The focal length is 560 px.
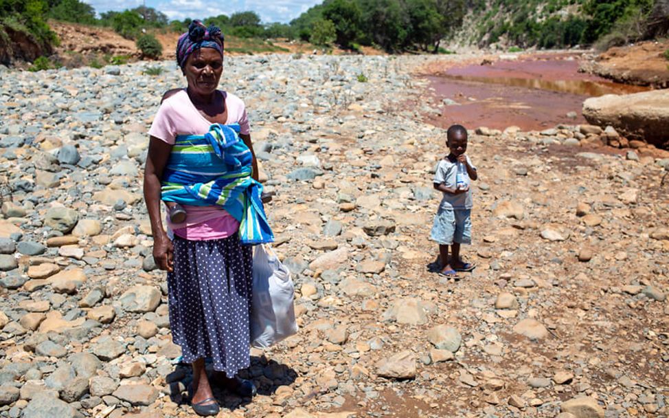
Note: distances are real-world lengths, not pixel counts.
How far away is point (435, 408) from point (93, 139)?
5114 mm

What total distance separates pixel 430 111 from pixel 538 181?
3.76 metres

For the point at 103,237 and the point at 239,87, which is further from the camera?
the point at 239,87

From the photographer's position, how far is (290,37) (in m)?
42.7

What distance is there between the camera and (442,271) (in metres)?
3.99

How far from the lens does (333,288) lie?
148 inches

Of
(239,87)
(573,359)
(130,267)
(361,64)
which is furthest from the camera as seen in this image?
(361,64)

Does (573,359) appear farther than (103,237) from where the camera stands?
No

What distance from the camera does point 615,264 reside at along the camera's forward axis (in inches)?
163

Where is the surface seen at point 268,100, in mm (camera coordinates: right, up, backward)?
(-1045, 1716, -8852)

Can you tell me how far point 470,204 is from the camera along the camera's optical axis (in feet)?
12.6

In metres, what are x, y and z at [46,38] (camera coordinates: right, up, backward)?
(-11.20, 6.64, -21.83)

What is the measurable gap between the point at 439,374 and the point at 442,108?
7570mm

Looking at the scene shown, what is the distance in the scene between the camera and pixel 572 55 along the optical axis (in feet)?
91.4

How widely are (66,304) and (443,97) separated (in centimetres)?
925

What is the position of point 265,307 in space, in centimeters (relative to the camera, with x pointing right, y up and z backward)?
(-31, -44, -250)

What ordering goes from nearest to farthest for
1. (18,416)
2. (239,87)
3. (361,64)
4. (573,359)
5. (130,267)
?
(18,416) < (573,359) < (130,267) < (239,87) < (361,64)

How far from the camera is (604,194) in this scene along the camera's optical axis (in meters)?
5.50

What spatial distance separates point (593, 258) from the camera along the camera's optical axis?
4.23 meters

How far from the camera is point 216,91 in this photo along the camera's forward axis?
2326mm

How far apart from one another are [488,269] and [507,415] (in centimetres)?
164

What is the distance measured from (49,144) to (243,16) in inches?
1967
